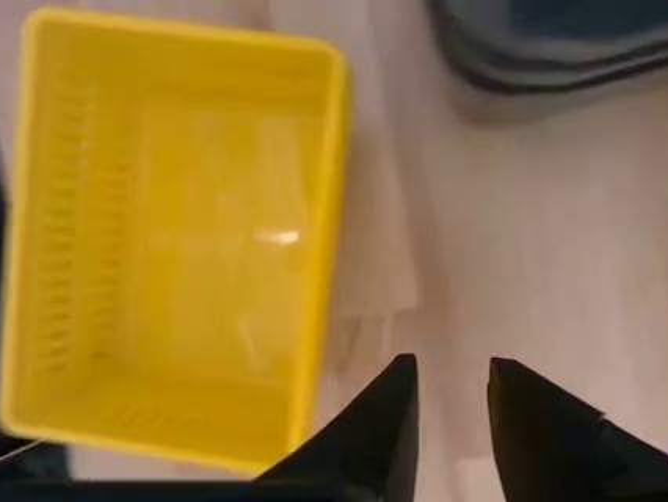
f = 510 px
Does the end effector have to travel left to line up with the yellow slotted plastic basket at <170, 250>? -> yes
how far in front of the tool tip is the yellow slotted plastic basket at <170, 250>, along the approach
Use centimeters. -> 13.9
